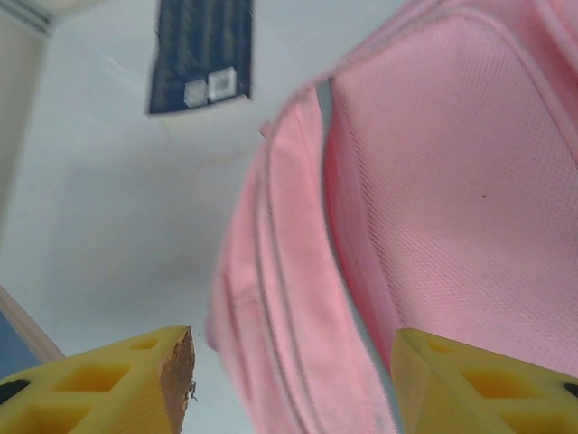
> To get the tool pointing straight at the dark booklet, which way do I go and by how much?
Move 10.7 centimetres to the left and 5.6 centimetres up.
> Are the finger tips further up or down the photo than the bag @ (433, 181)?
The finger tips are further down in the photo.
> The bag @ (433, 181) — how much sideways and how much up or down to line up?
Move 6.3 centimetres to the right and 1.6 centimetres up.
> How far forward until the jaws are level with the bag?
About 7.8 centimetres along the axis.
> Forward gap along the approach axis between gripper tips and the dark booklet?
38.7 centimetres.
